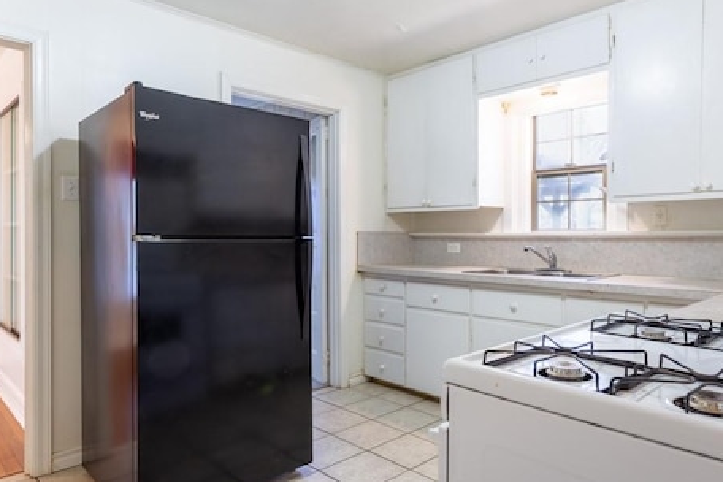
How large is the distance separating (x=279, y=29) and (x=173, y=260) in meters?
1.81

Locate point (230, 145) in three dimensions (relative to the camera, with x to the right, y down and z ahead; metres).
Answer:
(-0.54, -0.40, 2.20)

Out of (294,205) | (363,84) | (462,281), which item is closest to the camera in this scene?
(294,205)

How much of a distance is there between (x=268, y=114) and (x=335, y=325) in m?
1.86

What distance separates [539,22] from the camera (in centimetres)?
293

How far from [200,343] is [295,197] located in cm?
78

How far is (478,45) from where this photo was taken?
3321 mm

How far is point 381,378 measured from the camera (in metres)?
3.68

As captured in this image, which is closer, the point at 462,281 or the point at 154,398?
the point at 154,398

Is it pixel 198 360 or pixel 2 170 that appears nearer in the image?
pixel 198 360

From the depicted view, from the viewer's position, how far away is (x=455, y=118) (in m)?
3.45

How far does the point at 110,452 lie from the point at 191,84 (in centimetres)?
196

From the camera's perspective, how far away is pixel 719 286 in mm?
2209

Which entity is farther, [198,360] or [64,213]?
[64,213]

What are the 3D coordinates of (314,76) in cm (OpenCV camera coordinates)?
(-31, -114, 357)

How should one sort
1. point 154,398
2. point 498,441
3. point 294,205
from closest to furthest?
point 498,441, point 154,398, point 294,205

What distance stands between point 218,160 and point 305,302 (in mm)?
748

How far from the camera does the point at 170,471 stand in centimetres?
201

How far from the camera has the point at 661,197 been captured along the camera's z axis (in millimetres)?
2463

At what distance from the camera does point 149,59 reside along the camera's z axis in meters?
2.87

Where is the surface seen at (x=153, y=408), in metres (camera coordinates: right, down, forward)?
(-0.78, 0.63, 1.97)

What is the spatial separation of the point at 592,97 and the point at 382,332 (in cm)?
212

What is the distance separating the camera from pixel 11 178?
12.3ft
